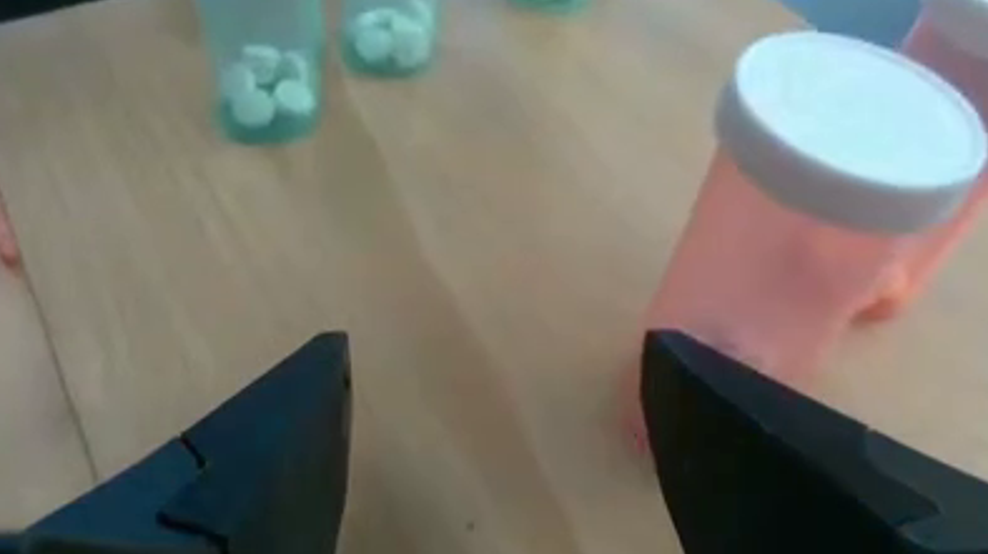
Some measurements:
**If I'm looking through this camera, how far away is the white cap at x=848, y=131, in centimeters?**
8.2 centimeters from the camera.

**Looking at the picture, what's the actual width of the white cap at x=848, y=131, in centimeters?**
I'd put it at 2.5 centimeters.

